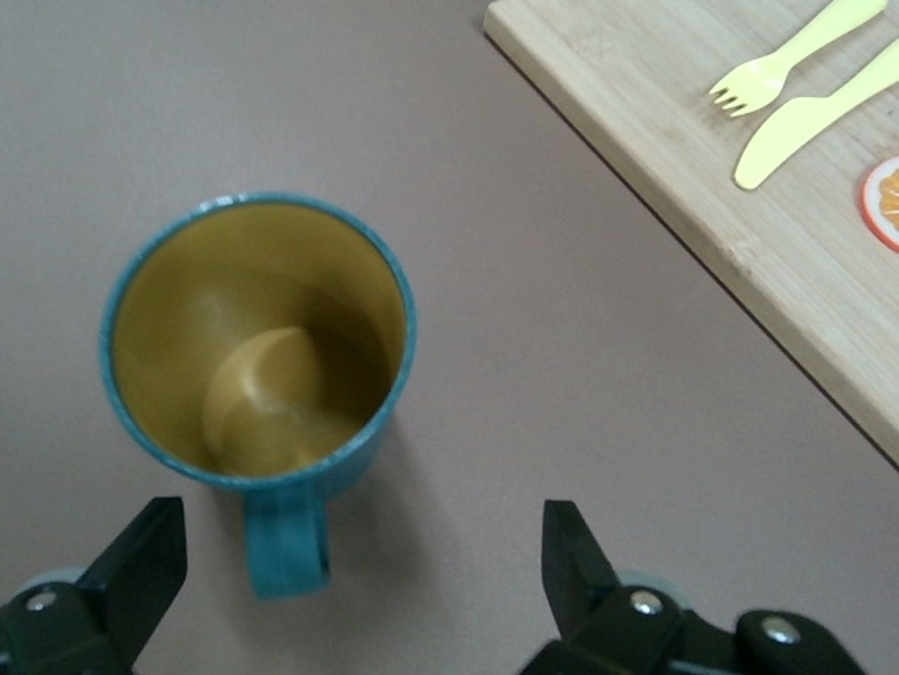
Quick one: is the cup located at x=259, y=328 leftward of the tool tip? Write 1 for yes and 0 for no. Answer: 1
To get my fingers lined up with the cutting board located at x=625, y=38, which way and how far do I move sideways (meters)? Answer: 0.133 m to the right
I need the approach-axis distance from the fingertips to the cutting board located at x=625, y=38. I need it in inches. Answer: 7.3 in
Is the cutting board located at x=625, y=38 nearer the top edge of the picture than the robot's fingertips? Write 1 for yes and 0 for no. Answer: 1
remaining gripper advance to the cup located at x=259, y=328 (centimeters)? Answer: 8.1 cm
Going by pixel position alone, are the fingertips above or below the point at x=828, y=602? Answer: above
